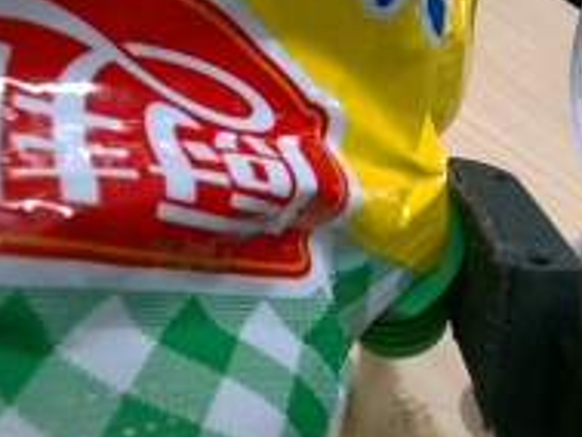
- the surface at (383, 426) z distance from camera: 196 mm
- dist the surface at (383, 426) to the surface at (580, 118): 114 mm
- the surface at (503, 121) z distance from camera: 343 mm
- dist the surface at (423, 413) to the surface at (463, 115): 176 mm
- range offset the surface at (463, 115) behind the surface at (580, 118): 216 mm
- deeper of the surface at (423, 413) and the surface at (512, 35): the surface at (512, 35)
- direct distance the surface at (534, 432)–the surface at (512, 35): 389 mm
